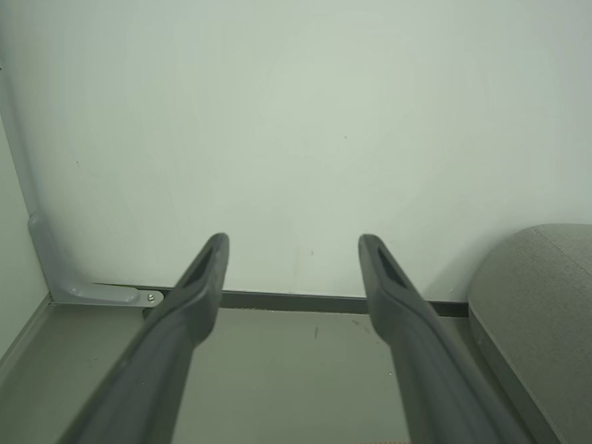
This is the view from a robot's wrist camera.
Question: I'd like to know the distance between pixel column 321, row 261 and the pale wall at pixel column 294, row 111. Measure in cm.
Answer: About 32.3 cm.

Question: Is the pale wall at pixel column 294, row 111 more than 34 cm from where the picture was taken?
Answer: Yes.

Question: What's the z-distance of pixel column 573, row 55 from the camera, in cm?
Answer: About 51.8 cm.

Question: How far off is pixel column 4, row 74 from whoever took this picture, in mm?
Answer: About 461 mm.

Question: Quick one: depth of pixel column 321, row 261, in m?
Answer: About 0.710 m.

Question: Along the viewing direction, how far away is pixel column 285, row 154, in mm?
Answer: About 576 mm.

